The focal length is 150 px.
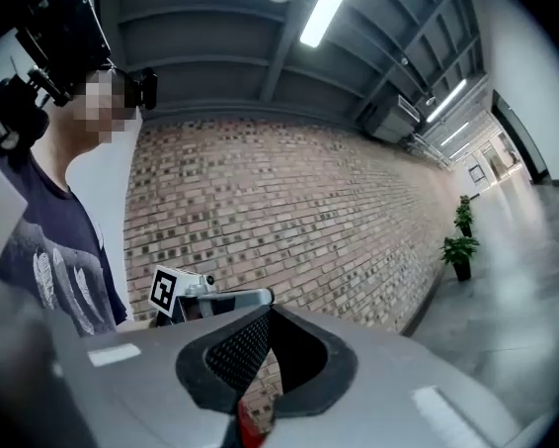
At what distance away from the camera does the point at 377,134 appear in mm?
2050

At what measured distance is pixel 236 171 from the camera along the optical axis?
106.3cm

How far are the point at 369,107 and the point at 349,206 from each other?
6.539ft

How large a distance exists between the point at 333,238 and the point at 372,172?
4.318 ft

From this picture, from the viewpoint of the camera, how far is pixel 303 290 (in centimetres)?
86.6

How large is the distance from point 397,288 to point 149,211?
2.08 metres

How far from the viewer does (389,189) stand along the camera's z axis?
1756mm

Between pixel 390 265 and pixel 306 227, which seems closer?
pixel 306 227

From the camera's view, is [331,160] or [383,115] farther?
[383,115]

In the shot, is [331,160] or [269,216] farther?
[331,160]

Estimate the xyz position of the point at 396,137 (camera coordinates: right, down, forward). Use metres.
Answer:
(2.214, -1.644, 2.225)

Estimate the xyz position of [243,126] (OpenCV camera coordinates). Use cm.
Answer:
(-34.8, -97.4, 131.9)

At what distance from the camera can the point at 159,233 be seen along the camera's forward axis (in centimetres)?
72.2

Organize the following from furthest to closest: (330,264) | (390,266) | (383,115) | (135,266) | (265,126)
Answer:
(383,115)
(265,126)
(390,266)
(330,264)
(135,266)

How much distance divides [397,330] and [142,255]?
2.01 metres

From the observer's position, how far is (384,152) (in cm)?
227.8

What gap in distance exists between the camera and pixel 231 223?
2.934 ft

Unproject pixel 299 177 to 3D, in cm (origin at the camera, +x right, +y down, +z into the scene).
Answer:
(17.2, -39.5, 124.0)

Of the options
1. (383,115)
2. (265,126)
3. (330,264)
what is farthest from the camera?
(383,115)

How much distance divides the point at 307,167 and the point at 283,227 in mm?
681

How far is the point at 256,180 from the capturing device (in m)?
1.08

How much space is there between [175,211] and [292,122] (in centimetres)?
161.9

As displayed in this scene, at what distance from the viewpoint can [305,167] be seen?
1321 millimetres
